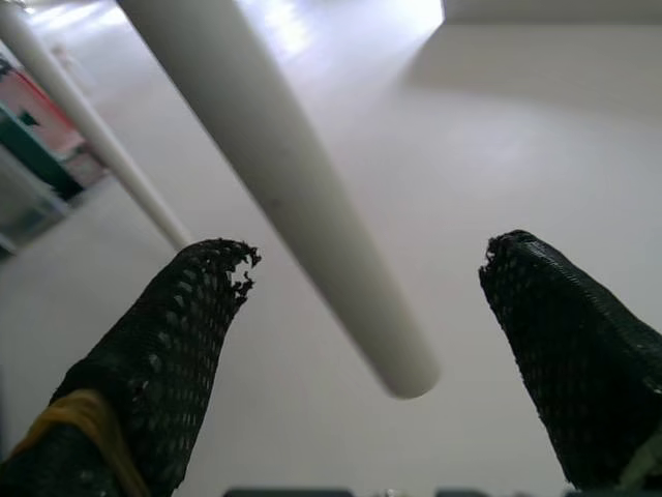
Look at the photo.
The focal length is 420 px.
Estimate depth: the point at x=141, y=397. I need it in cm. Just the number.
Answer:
6.2
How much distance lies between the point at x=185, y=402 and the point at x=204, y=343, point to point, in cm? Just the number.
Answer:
1.1
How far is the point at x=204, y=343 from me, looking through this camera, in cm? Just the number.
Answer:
7.8
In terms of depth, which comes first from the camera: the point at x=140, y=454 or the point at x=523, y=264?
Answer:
point at x=140, y=454
